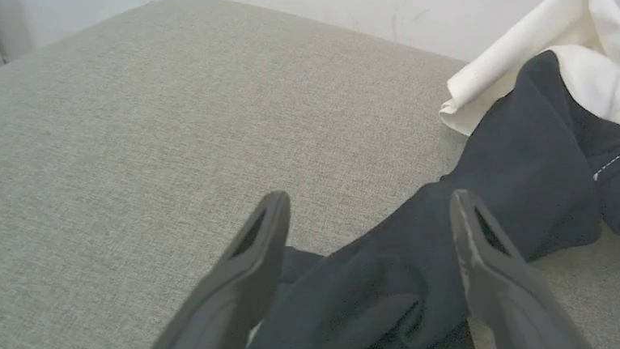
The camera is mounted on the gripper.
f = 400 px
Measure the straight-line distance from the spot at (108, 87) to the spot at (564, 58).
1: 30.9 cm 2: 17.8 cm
1
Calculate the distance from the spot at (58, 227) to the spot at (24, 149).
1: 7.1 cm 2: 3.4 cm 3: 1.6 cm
1
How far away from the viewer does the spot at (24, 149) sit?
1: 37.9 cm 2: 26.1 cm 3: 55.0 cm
2
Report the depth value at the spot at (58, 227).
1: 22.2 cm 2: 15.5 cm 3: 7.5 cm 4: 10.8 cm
1
